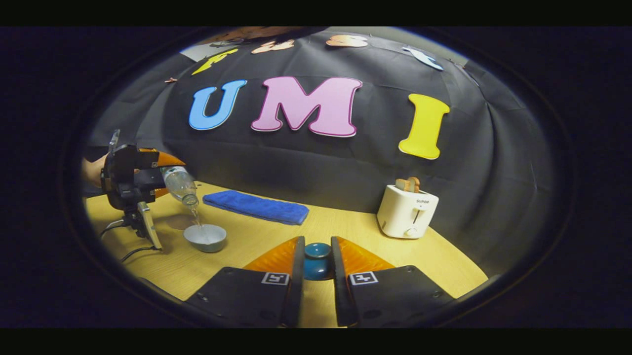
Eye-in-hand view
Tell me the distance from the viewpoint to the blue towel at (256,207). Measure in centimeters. Around 49.1cm
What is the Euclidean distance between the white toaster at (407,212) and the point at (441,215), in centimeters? Around 37.7cm
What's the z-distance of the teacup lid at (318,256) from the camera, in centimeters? Around 11.4cm
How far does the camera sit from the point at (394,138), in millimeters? Around 502mm
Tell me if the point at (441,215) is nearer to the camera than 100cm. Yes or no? Yes
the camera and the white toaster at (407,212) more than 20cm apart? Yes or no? Yes
